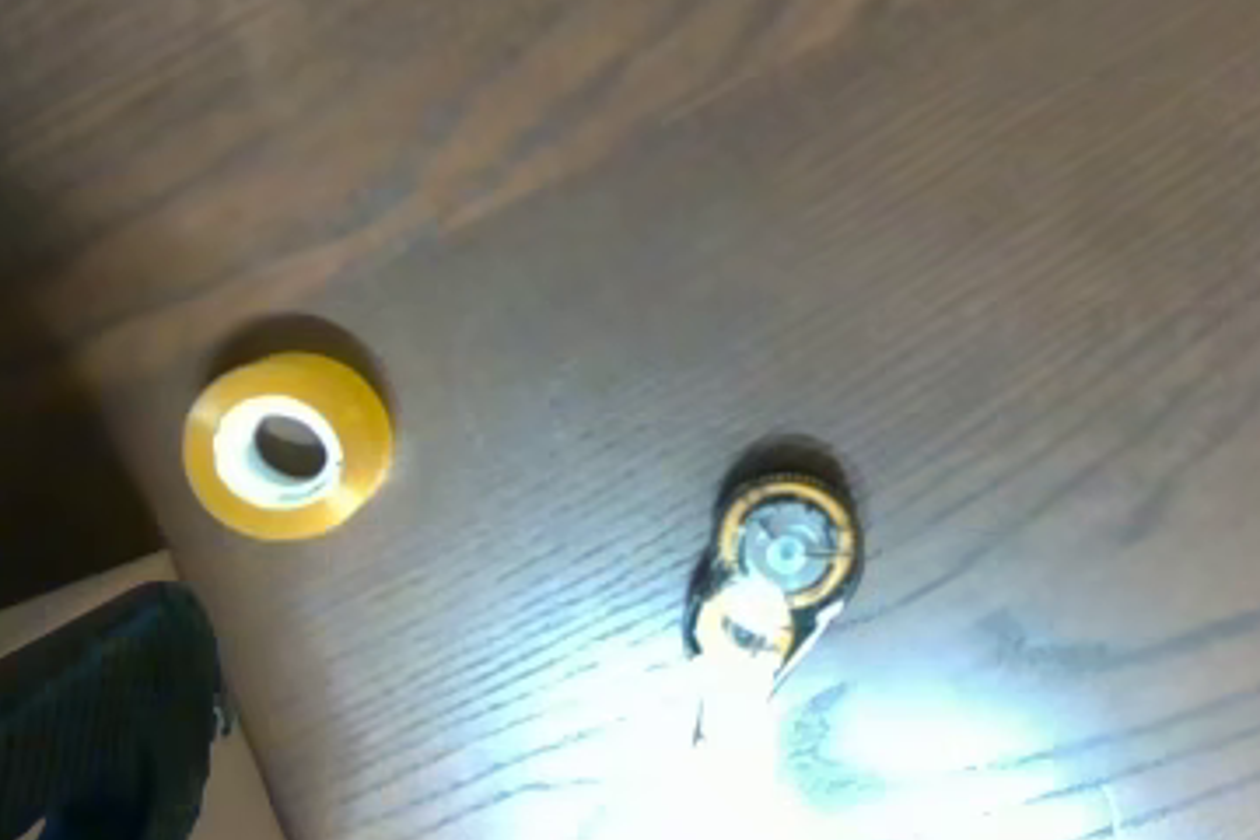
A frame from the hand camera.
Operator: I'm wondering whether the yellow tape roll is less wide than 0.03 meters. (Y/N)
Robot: N.
